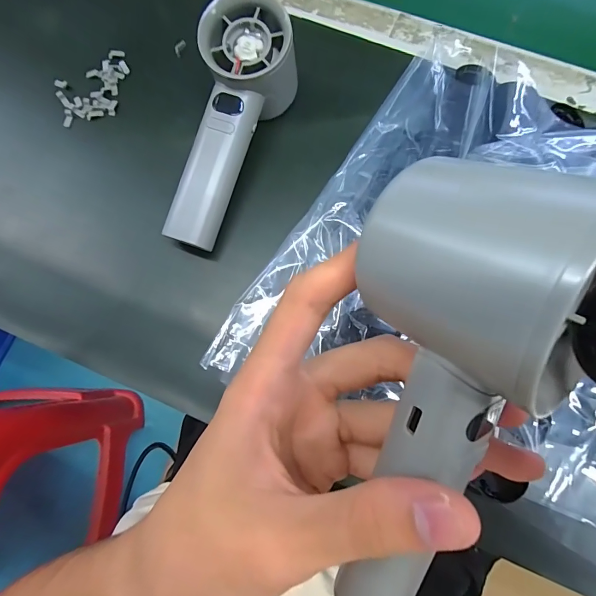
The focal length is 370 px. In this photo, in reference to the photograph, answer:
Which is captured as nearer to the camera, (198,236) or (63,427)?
(198,236)

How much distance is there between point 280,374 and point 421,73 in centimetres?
24.5

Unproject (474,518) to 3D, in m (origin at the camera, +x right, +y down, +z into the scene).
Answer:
(0.046, 0.057, 0.098)

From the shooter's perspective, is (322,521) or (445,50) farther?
(445,50)

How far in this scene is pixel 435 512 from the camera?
0.100 meters

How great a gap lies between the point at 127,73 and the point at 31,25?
0.320ft

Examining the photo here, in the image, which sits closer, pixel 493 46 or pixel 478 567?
pixel 493 46

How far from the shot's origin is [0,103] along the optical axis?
10.85 inches

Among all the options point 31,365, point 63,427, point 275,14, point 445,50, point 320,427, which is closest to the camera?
point 320,427

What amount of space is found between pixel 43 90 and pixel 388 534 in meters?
0.359

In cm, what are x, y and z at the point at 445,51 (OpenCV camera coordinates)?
(10.8, -18.1, 25.8)

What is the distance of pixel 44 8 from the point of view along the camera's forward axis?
0.296 meters

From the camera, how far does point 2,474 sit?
21.96 inches

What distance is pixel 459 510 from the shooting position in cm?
9.8

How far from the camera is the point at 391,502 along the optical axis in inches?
4.18

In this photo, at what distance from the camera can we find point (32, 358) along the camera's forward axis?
1.033 meters

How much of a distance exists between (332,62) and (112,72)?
0.170m

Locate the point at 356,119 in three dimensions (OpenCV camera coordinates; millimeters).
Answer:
(45, -138, 275)

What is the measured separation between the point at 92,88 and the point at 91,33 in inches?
2.01

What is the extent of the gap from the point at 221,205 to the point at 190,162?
3.3 centimetres

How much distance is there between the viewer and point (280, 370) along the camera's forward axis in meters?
0.127

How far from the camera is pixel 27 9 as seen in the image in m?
0.296

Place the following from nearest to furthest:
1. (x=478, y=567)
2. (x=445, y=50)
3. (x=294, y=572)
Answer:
(x=294, y=572)
(x=445, y=50)
(x=478, y=567)
